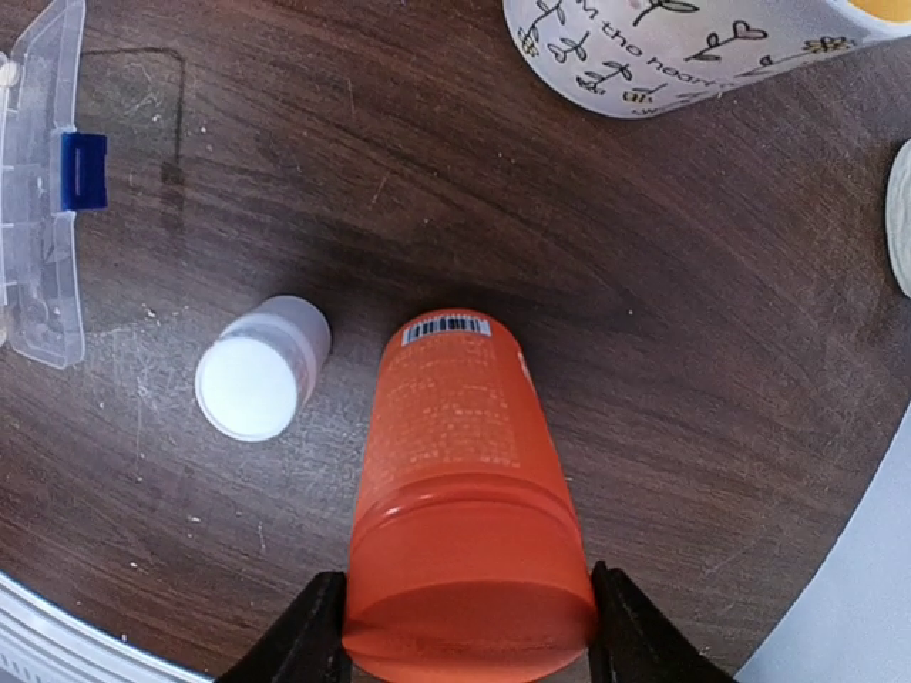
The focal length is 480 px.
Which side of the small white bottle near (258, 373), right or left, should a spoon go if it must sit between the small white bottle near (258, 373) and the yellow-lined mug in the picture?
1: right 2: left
1
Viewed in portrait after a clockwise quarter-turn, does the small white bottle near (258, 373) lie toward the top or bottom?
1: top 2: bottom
1
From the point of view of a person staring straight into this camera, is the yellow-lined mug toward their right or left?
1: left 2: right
1
